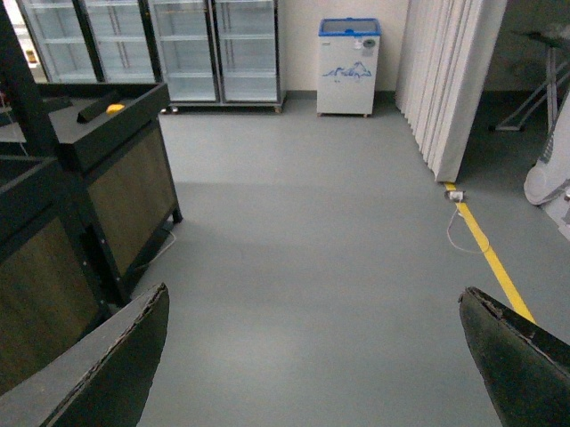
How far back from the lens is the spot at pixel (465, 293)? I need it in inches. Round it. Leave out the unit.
4

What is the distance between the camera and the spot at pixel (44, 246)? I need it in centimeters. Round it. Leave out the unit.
93

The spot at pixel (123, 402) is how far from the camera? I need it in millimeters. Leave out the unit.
77

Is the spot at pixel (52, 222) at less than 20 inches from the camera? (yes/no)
No

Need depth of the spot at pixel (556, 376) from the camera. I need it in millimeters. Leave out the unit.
68

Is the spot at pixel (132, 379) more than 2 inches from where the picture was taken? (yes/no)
Yes

